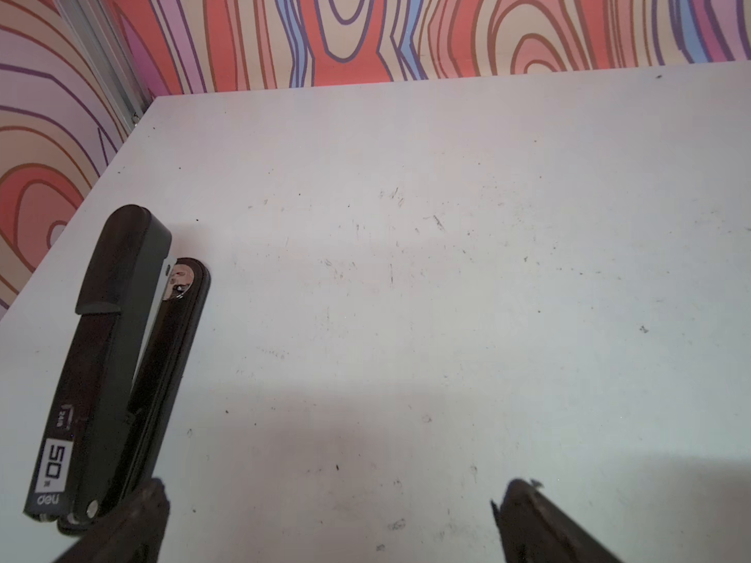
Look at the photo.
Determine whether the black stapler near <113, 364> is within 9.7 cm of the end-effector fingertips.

No.

